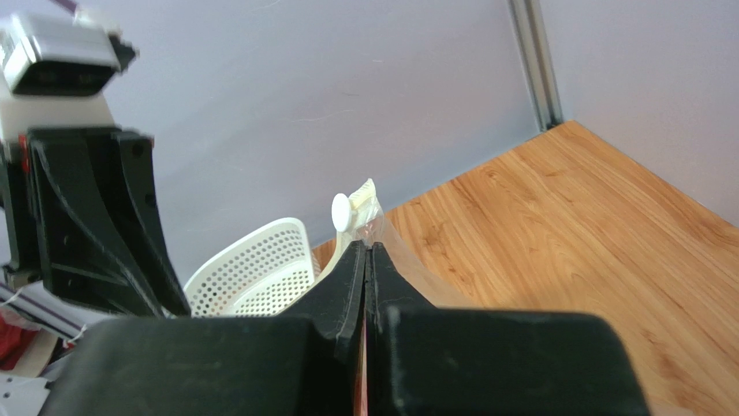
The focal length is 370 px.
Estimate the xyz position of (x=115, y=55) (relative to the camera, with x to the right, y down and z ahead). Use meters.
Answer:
(-0.140, -0.085, 0.208)

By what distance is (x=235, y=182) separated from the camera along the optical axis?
645 millimetres

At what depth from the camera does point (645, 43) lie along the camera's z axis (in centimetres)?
36.1

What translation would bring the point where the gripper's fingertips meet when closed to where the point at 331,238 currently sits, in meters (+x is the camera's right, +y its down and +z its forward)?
(-0.064, 0.046, 0.579)

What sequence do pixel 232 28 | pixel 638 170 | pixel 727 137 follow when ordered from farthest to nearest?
pixel 232 28, pixel 638 170, pixel 727 137

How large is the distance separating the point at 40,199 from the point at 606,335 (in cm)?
26.9

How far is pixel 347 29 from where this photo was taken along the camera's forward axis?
530 mm

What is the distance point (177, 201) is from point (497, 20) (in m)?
0.601

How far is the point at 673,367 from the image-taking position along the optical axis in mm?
305

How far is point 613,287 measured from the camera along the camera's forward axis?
373 millimetres

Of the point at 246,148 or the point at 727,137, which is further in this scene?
the point at 246,148

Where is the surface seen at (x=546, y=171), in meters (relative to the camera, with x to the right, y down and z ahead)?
(0.259, -0.050, 0.529)

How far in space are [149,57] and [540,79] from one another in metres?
0.581

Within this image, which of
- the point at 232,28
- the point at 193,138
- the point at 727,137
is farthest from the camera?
the point at 193,138

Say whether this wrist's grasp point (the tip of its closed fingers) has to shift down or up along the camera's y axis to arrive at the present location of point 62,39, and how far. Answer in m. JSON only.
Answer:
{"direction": "up", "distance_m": 0.103}

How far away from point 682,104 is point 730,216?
4.73 inches

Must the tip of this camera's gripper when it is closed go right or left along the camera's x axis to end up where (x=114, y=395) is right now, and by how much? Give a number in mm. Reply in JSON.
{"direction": "left", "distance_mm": 20}

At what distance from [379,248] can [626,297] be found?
0.346 metres

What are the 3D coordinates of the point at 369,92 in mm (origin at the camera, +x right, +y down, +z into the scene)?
(8, -180, 585)

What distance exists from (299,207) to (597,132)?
1.617ft

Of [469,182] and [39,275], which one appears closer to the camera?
[39,275]

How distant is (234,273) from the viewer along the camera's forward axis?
0.642 meters

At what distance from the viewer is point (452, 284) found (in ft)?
1.540

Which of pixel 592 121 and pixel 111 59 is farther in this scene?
pixel 592 121

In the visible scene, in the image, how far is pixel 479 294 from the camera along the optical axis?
1.445 ft

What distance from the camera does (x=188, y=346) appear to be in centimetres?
3.2

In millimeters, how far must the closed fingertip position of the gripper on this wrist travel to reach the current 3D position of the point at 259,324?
116
